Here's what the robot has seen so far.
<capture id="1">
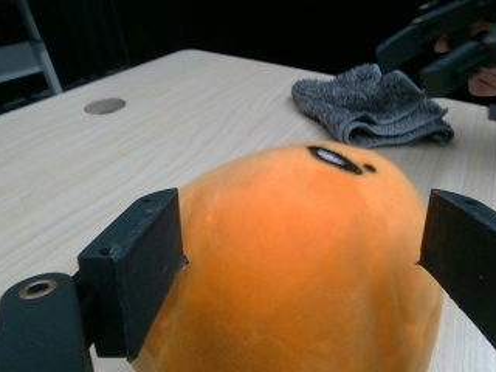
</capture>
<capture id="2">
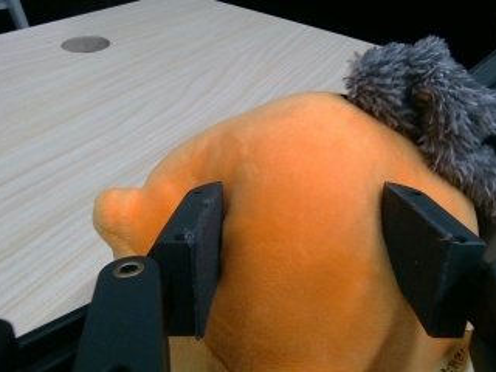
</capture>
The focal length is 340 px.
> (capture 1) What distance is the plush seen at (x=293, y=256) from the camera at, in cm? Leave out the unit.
10.4
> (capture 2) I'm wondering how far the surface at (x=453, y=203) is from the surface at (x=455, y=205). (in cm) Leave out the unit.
0.2
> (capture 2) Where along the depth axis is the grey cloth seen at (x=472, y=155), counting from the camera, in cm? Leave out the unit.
11.4
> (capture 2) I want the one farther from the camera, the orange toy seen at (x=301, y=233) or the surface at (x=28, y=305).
surface at (x=28, y=305)
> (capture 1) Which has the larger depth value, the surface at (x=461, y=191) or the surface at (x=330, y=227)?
surface at (x=461, y=191)
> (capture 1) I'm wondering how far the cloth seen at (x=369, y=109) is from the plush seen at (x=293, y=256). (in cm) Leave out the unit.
31.1
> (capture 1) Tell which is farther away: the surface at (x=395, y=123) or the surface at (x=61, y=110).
surface at (x=61, y=110)
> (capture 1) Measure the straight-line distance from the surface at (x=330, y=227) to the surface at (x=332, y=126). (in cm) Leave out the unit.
25.1
